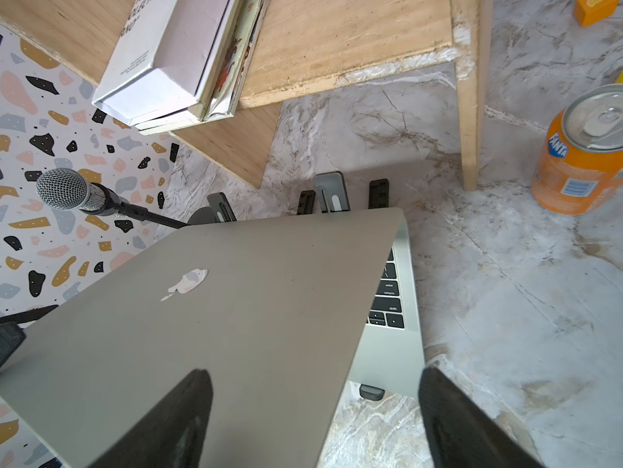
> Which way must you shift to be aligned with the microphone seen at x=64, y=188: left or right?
left
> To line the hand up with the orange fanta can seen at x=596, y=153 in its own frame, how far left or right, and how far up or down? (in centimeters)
21.0 right, 4.9 up
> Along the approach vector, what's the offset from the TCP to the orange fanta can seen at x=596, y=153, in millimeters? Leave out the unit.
142
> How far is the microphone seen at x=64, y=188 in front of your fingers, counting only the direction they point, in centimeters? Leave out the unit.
25.2
